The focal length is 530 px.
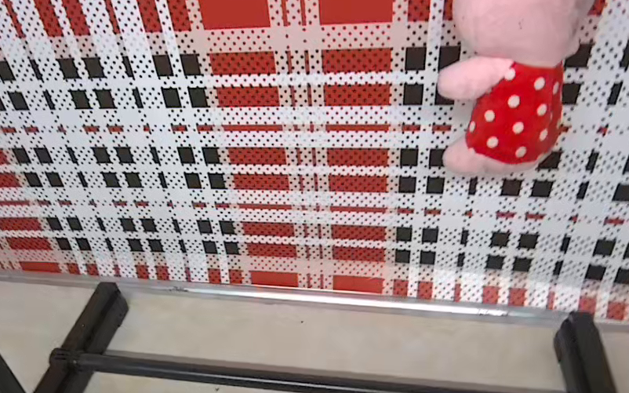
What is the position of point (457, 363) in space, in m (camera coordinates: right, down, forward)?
(0.157, 0.174, 0.571)

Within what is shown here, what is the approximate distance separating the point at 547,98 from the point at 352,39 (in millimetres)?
187

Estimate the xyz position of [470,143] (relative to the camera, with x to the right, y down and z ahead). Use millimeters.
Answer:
(127, -37, 454)

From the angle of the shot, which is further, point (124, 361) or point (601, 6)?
point (124, 361)

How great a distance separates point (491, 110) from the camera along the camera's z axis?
1.429ft

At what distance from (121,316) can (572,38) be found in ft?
1.802

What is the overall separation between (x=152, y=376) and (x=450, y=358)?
33.1 cm

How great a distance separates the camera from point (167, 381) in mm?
567

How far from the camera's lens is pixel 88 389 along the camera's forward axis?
0.564 meters

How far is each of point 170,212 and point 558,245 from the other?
1.551 feet

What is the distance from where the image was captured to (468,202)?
61.2 cm

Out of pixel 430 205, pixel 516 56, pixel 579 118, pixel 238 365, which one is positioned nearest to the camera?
pixel 516 56

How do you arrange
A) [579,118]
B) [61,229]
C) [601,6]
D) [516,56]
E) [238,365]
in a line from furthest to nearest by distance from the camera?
[61,229]
[238,365]
[579,118]
[601,6]
[516,56]

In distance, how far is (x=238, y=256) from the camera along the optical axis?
710 mm

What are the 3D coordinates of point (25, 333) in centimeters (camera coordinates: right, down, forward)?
(-37.7, 16.7, 64.5)

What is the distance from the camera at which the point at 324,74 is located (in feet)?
1.816

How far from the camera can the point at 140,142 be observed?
630 mm

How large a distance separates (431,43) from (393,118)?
0.078 m

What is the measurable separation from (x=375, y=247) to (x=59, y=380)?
398 mm

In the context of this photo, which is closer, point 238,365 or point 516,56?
point 516,56

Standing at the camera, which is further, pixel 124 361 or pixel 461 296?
pixel 461 296

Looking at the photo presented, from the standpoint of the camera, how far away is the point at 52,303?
69.0 cm

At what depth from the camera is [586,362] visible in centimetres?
52.2
